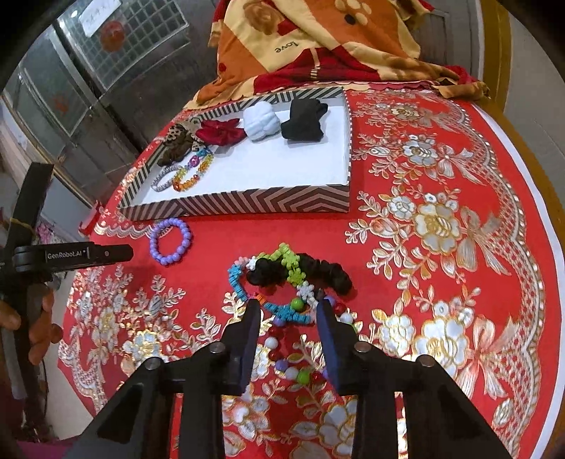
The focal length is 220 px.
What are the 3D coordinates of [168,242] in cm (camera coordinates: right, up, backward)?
(-14.2, 1.1, -23.9)

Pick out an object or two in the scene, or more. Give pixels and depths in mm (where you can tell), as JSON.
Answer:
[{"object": "blanket", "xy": [317, 42]}, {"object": "black scrunchie", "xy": [317, 276], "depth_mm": 158}]

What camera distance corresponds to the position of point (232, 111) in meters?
0.328

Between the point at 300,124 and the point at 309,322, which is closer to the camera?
the point at 309,322

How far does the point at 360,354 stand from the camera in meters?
0.073

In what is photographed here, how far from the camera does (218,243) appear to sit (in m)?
0.216

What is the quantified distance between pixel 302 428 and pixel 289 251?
13.4 cm

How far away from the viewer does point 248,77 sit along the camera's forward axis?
407 mm

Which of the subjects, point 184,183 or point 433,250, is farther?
point 184,183

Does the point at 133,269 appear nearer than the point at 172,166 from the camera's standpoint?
Yes

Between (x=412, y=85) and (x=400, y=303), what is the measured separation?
42.9cm

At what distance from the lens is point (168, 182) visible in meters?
0.291

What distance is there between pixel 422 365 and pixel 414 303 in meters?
0.088

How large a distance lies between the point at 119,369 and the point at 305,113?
15.47 inches

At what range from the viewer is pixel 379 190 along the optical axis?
0.195 metres

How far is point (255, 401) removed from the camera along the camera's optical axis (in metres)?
0.135

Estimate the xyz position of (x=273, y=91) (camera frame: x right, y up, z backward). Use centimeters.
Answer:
(-2.4, 34.2, -37.7)

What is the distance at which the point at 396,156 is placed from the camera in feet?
0.690
